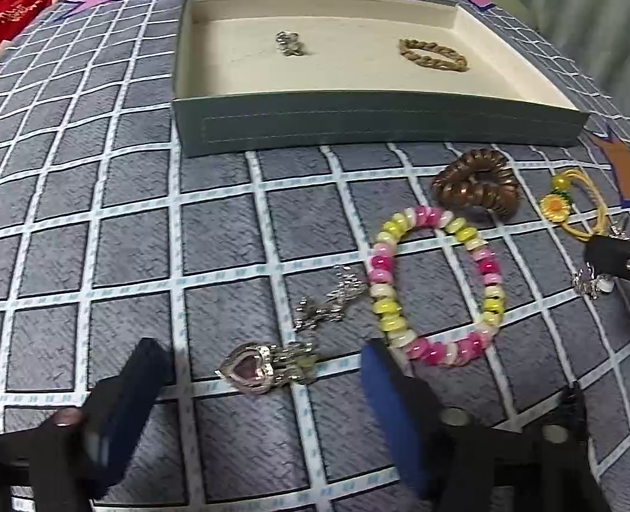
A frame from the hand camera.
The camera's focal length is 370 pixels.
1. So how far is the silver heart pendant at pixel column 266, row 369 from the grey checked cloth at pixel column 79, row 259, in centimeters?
9.4cm
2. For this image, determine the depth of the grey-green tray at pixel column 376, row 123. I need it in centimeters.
18.2cm
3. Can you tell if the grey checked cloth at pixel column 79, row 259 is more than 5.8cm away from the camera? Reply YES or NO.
YES
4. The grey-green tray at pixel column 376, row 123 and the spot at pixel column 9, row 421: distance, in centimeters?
21.7cm
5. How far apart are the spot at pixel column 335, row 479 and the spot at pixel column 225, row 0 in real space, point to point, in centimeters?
36.0cm
